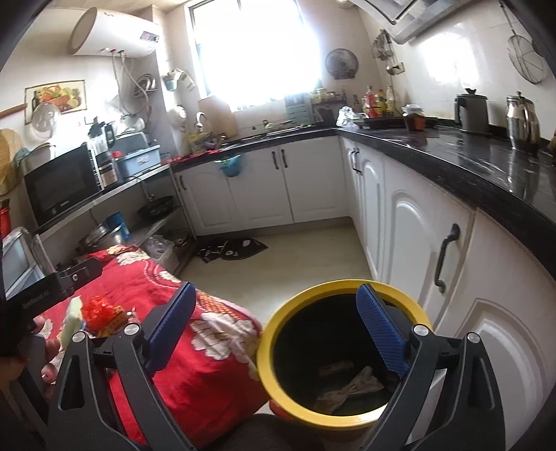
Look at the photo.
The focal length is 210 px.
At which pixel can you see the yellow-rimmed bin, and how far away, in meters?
<275, 319>, 0.34 m
